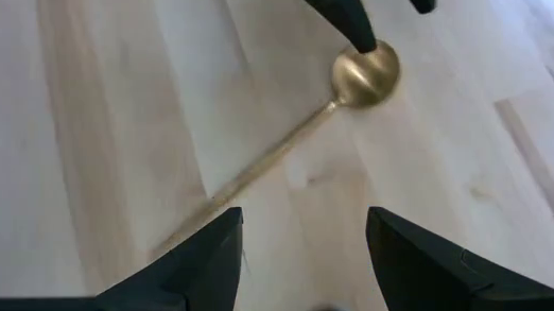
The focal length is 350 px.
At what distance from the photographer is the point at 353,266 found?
179 mm

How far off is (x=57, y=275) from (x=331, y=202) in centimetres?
15.4

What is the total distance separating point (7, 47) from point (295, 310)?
0.815ft

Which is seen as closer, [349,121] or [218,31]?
[349,121]

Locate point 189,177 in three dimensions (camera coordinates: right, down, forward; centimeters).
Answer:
(-5.0, 1.3, 19.7)

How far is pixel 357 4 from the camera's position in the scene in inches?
6.80

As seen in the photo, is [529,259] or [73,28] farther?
[73,28]

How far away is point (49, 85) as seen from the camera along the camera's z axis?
22.0cm

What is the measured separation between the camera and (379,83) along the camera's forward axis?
203mm

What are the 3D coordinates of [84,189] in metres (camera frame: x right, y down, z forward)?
(-0.111, 0.020, 0.198)

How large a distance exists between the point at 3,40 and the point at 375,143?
0.25 meters

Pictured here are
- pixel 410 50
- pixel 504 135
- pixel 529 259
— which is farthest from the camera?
pixel 410 50

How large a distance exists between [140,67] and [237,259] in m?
0.17

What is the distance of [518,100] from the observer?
0.674 ft

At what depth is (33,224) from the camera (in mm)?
192

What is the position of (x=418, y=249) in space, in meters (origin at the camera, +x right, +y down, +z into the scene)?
(0.032, 0.021, 0.076)

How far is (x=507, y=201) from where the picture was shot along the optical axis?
187 mm

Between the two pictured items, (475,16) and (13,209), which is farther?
(475,16)

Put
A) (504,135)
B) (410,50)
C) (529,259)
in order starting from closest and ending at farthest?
(529,259)
(504,135)
(410,50)

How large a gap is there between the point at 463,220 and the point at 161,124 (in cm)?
18.1

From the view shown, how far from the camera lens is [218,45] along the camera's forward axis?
22.5 cm

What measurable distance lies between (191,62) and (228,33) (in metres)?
0.03

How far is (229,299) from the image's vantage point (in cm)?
8.4
